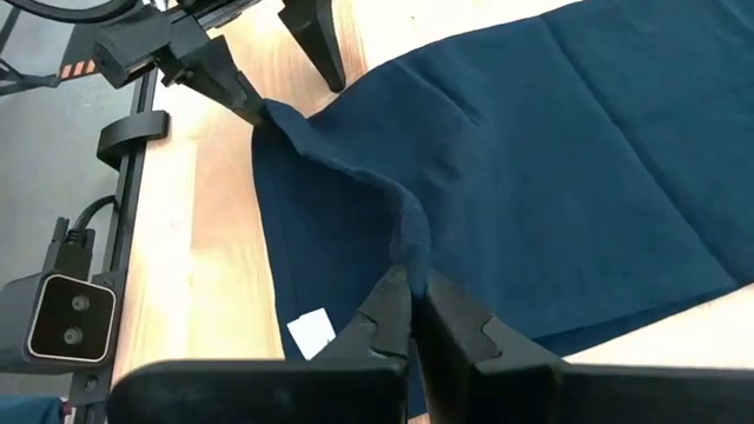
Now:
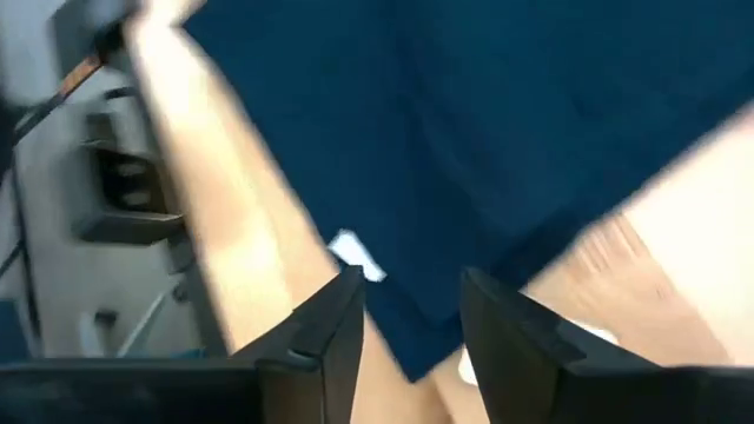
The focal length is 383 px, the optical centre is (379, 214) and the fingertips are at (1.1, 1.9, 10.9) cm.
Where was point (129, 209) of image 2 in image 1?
[59, 352]
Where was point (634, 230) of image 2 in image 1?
out of view
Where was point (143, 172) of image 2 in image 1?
[94, 306]
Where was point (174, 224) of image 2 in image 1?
[98, 364]
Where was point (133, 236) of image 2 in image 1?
[50, 369]
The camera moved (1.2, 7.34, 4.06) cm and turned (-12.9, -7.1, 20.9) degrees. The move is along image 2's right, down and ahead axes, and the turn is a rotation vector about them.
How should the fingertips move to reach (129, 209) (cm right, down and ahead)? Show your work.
Same point in image 1: (59, 352)
Lens distortion: small
With the camera's turn undone = (59, 352) rotated by (12.9, 7.1, -20.9) degrees = (195, 335)
Shift in y = 335 - 209 = 126 px
Pixels from centre = 335 - 214 = 121 px
Depth = (focal length × move down - pixels from centre × move ahead) / shift = (383 × 7.34 - 121 × 4.06) / 126 = (2811.22 - 491.26) / 126 = 2319.96 / 126 = 18.4 cm
Right of the camera ≈ -12.2 cm
Down from the camera ≈ -0.3 cm
Offset = (right, down, depth) - fingertips = (-12.2, -0.3, 18.4) - (1.1, 1.9, 10.9) = (-13.3, -2.2, 7.5) cm
Would closing now pinch that exact spot? no
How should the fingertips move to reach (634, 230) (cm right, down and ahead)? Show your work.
Same point in image 1: out of view, so can't triangulate
Depth ≈ 13.5 cm
Right of the camera = (x - centre x) × depth / focal length = (634 - 379) × 13.5 / 383 = 9.0 cm
Down from the camera = (y - centre y) × depth / focal length = (230 - 214) × 13.5 / 383 = 0.6 cm
Offset = (right, down, depth) - fingertips = (9.0, 0.6, 13.5) - (1.1, 1.9, 10.9) = (7.9, -1.3, 2.6) cm
Would closing now pinch that exact spot? no
